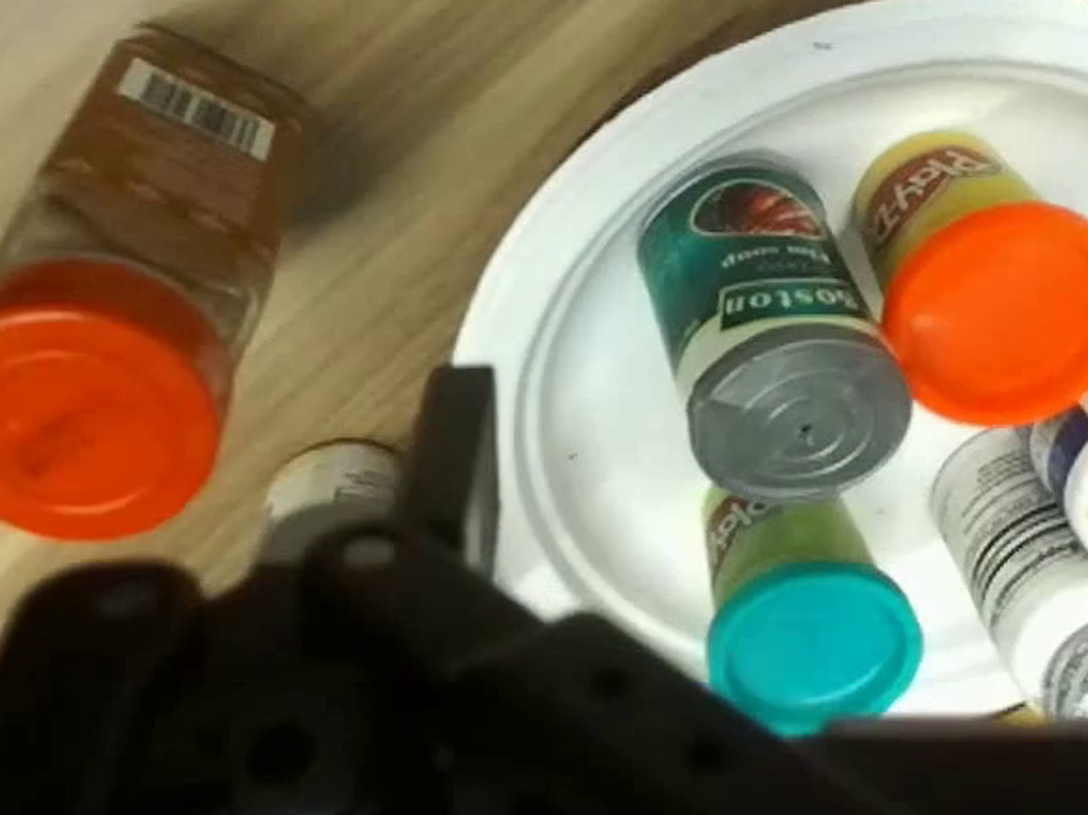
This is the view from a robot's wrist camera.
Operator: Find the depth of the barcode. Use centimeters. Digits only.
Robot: 26.5
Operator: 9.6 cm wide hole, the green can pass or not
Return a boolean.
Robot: True
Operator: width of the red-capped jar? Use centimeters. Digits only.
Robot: 4.2
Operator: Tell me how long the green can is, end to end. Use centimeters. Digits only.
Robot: 7.5
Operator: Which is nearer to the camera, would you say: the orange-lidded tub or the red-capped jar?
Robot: red-capped jar
